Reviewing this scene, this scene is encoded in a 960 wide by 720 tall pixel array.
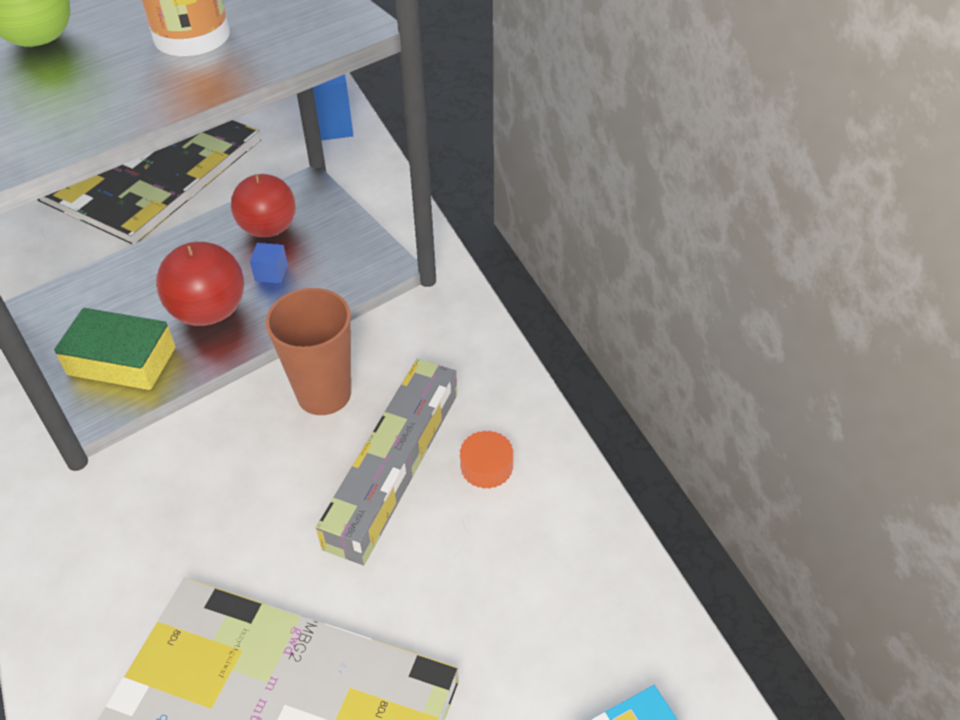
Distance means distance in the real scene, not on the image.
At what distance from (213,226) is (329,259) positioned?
14.4 cm

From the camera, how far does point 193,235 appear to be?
3.536 feet

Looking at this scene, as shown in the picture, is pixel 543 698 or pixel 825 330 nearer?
pixel 543 698

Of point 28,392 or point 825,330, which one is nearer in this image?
point 28,392

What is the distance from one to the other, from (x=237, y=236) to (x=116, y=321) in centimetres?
18.4

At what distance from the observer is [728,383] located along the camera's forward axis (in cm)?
135.4

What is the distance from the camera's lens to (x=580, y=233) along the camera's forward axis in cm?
165.2

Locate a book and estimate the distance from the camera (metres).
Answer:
(153, 182), 1.142 metres

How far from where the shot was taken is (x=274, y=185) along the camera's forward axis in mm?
1038

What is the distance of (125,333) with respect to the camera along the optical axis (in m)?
0.93

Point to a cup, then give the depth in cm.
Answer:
(317,364), 86.6 cm

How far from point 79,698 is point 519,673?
337mm

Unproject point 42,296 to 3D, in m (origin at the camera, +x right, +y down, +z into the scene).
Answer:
(-0.450, -0.065, 1.019)

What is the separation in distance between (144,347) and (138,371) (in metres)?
0.02

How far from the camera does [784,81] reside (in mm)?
1035

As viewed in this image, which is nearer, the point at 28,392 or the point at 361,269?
the point at 28,392

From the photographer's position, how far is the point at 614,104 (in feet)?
4.58

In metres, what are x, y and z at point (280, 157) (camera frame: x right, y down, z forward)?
(-0.240, -0.244, 1.193)

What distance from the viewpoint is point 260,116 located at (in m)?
1.25
